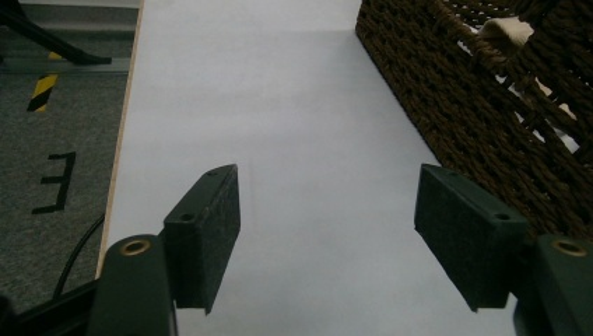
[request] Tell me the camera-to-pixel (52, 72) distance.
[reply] 110.8 centimeters
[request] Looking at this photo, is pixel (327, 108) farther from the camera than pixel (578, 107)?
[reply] yes
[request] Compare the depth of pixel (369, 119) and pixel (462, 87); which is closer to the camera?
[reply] pixel (462, 87)
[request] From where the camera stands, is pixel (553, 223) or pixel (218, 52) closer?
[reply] pixel (553, 223)
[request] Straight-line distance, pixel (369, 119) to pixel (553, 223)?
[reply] 12.6 centimeters
